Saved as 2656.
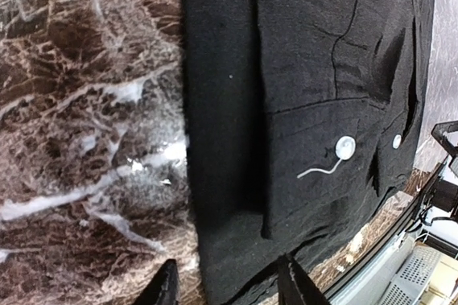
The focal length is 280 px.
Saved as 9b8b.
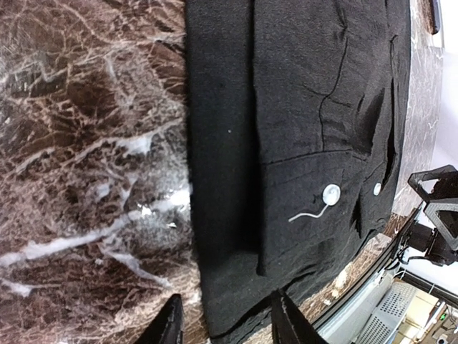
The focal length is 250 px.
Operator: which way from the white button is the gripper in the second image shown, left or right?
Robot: left
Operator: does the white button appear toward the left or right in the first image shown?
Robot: right
